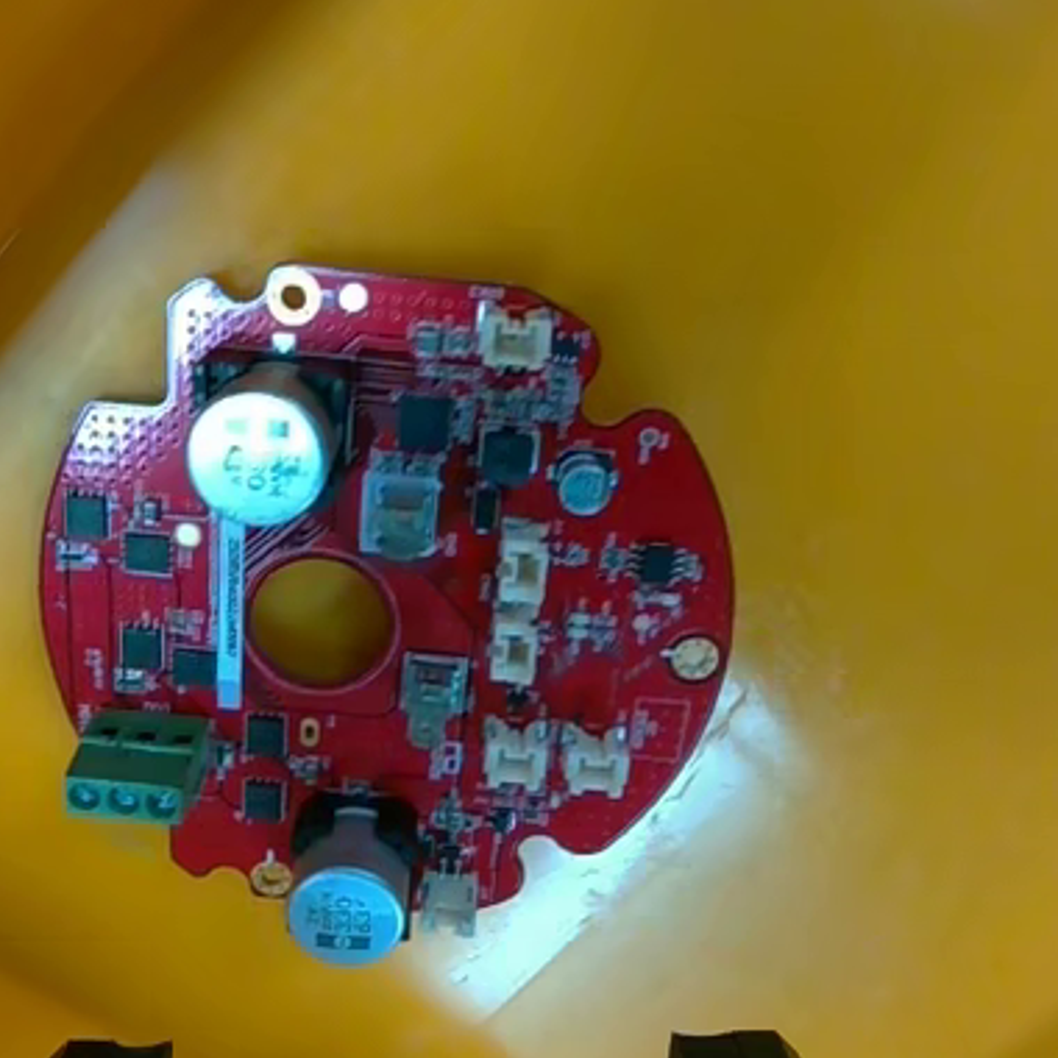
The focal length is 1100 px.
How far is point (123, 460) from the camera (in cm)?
13.6
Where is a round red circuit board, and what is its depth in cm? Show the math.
Pixel: (599, 588)
Opposite edges: (82, 418), (678, 777)
Size in pixels = sqrt((678 - 82)^2 + (777 - 418)^2) = 696 px
Real size ≈ 9.2 cm
Depth = focal length * real size / size in pixels = 1100 * 9.2 / 696 = 14.5 cm
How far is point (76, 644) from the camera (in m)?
0.145
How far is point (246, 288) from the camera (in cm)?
13.5
